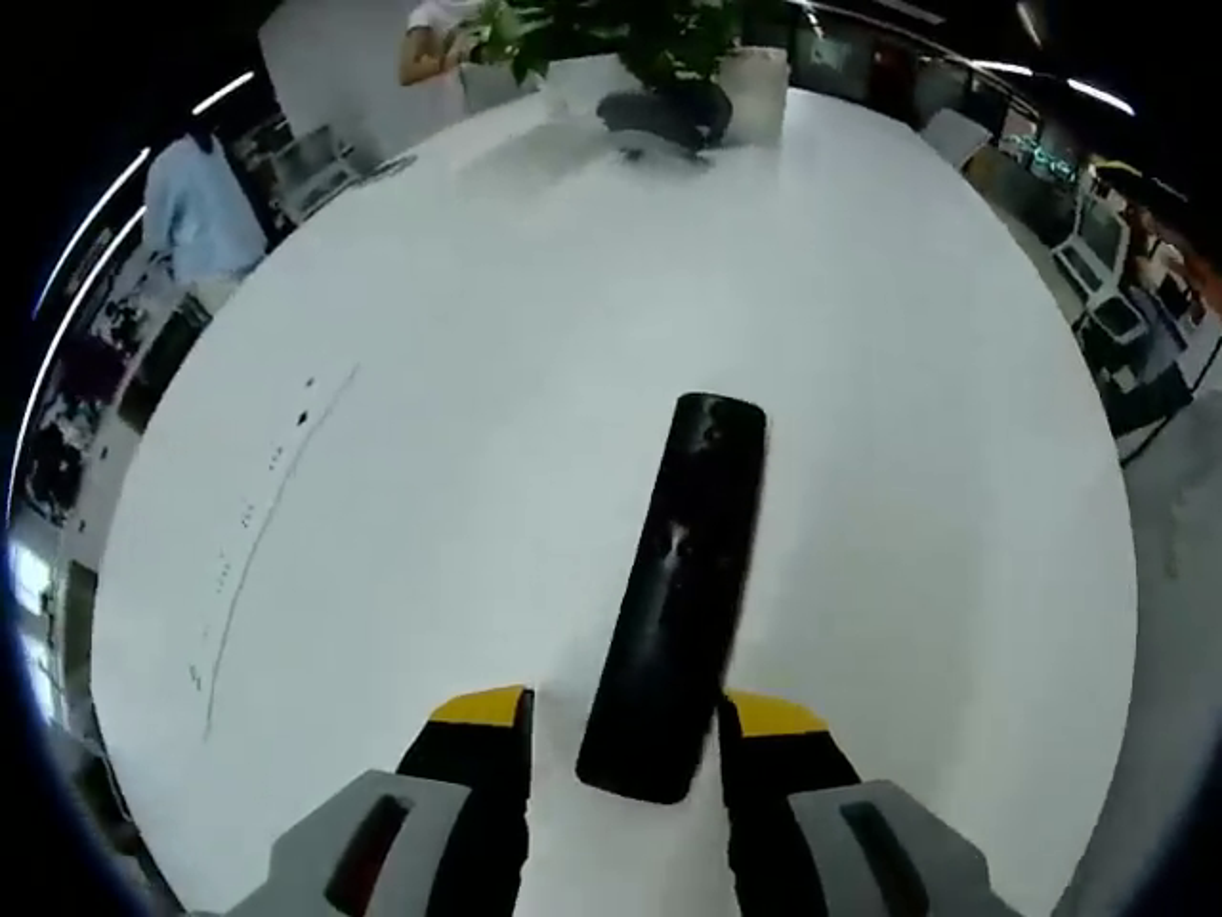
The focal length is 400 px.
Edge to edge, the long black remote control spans 3.9 cm.
